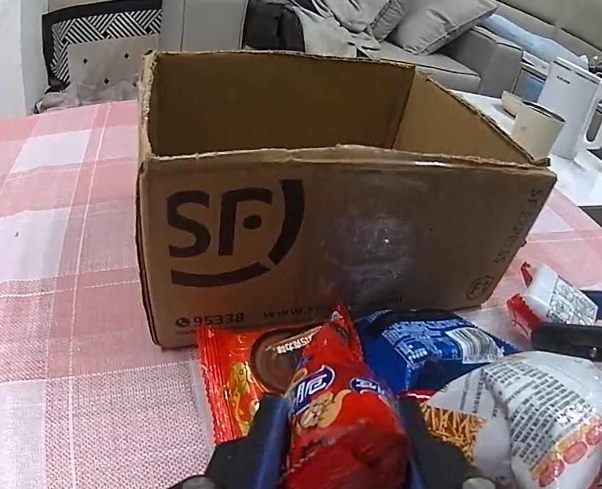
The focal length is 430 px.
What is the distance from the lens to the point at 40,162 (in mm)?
421

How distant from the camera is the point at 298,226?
0.215 meters

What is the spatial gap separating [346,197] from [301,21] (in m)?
1.573

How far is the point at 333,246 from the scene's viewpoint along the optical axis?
0.232 m

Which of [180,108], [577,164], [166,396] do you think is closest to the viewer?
[166,396]

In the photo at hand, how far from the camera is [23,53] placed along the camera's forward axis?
145.2 centimetres

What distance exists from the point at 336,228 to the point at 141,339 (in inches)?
5.53

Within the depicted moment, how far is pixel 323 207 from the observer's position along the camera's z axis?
0.697 ft

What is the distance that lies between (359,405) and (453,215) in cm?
17.1

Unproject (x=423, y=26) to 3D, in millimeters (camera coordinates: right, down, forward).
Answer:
(582, -1116, 1906)

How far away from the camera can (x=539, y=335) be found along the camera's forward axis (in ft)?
0.770

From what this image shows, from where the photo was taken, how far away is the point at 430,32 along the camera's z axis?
1908 mm

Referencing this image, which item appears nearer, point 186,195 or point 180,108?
point 186,195

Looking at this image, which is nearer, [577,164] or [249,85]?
[249,85]

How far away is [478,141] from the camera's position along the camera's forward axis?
0.318 metres

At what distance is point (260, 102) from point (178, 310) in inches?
8.57

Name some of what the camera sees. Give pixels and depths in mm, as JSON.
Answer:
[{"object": "red packet", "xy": [344, 438], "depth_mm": 93}, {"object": "cardboard box", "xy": [336, 221], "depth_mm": 221}]

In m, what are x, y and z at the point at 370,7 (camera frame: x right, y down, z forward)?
(0.291, -1.106, 1.750)
